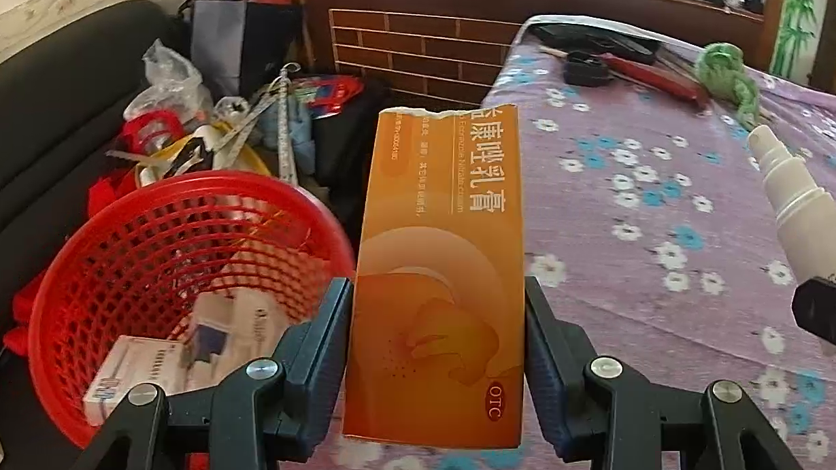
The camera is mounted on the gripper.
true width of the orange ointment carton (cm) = 4.5
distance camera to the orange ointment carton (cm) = 10.8
